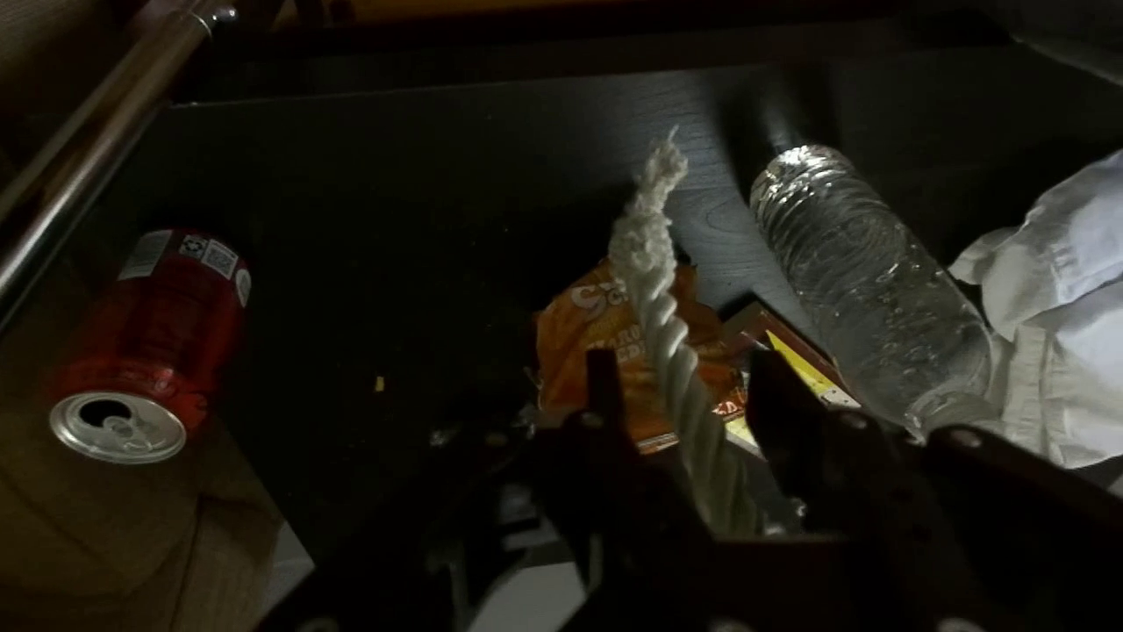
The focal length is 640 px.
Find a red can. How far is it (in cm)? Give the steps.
Location: (159, 326)
Edge pixels: (106, 462), (197, 232)
Span in the image = sqrt((197 - 106)^2 + (462 - 232)^2) = 247 px
True span: about 12.5 cm
Distance = focal length * true span / span in the image = 640 * 12.5 / 247 = 32.4 cm
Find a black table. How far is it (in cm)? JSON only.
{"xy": [377, 202], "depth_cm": 37.0}
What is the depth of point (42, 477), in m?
0.491
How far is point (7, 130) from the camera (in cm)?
45.6
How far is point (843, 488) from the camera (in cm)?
10.3
